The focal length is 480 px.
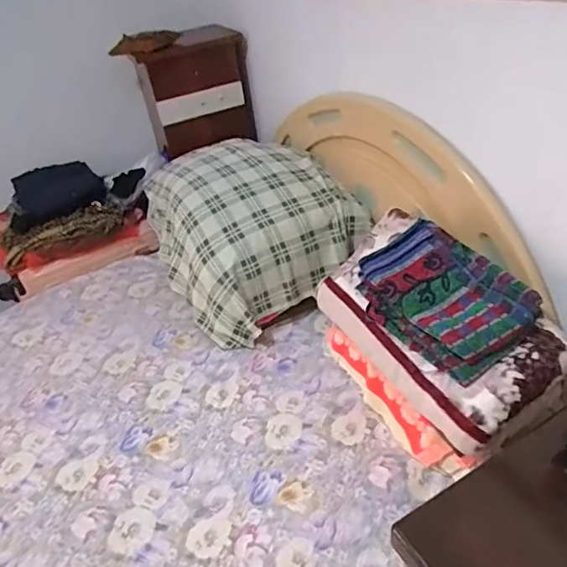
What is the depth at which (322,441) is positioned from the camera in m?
1.19

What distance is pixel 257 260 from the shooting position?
1409 millimetres

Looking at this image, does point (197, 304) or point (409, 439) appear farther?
point (197, 304)

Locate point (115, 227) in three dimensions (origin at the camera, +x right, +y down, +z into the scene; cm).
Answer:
(-66.3, -22.0, 190.6)

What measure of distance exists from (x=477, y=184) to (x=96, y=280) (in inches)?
53.74

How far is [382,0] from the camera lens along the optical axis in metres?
1.35

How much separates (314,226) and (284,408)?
1.765 feet

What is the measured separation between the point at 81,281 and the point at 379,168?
1.15 metres

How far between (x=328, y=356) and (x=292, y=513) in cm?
48.4

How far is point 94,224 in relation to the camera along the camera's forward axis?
1.85 metres

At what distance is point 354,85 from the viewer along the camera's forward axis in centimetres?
154.5

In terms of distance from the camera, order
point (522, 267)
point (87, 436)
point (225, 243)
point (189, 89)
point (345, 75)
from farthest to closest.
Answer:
1. point (189, 89)
2. point (345, 75)
3. point (225, 243)
4. point (87, 436)
5. point (522, 267)

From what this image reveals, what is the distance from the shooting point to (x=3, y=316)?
1635 millimetres

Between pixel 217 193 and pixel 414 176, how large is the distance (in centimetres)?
59.3

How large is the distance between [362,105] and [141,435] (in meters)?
1.08

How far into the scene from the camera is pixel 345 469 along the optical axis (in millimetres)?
1114

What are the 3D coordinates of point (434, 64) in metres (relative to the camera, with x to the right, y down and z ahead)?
(0.443, -0.642, 1.416)

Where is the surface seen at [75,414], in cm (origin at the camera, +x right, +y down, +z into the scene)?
(-56.5, 35.7, 131.7)

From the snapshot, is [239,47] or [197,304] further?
[239,47]

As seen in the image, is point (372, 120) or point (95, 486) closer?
point (95, 486)

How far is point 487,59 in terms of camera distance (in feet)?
4.43

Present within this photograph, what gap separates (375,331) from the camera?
107.2cm

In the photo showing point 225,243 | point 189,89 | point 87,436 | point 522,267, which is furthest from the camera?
point 189,89
